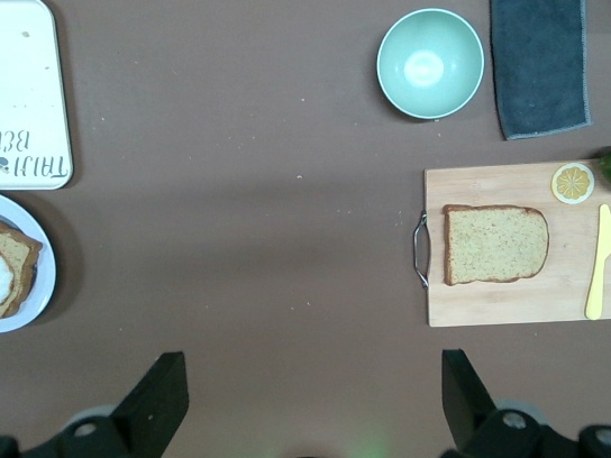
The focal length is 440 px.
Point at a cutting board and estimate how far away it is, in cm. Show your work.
Location: (552, 295)
Endpoints: (540, 163), (546, 321)
Size in the image = √((546 - 540)² + (321 - 163)²) = 158 px
Physical size ≈ 23.8 cm
Depth = focal length × physical size / size in the image = 440 × 23.8 / 158 = 66.3 cm
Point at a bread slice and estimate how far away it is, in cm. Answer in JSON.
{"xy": [8, 241], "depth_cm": 59.4}
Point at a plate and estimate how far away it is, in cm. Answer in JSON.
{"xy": [0, 208], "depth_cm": 61.5}
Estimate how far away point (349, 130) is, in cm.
61.1
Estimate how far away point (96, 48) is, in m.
0.599
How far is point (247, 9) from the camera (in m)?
0.584
